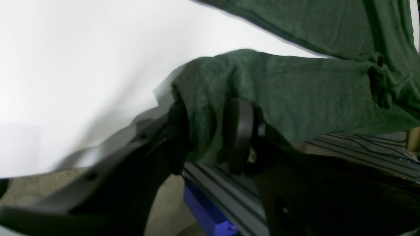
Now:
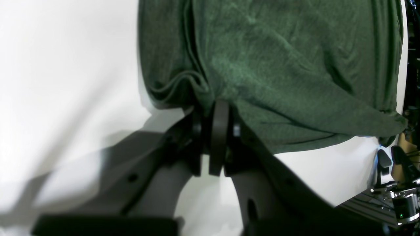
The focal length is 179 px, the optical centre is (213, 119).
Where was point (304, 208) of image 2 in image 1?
on the gripper
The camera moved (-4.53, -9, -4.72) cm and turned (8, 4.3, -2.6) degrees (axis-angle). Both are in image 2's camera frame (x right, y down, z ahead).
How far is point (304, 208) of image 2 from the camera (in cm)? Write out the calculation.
Same point in image 1: it moves with the camera, so can't triangulate
Depth by eye ≈ 5.4 cm
